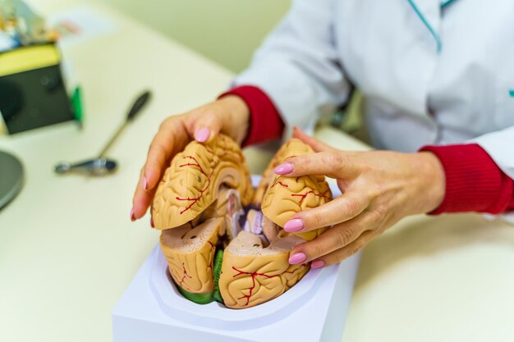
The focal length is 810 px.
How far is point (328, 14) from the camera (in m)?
1.050
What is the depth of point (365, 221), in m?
0.793
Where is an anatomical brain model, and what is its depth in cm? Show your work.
Location: (232, 223)
Endpoints: (229, 138), (232, 307)
Span in the image = √((232 − 229)² + (307 − 138)²) = 169 px
Physical span ≈ 16.0 cm
Distance = focal length × physical span ÷ span in the image = 810 × 16.0 ÷ 169 = 76.7 cm
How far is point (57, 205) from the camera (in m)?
0.957
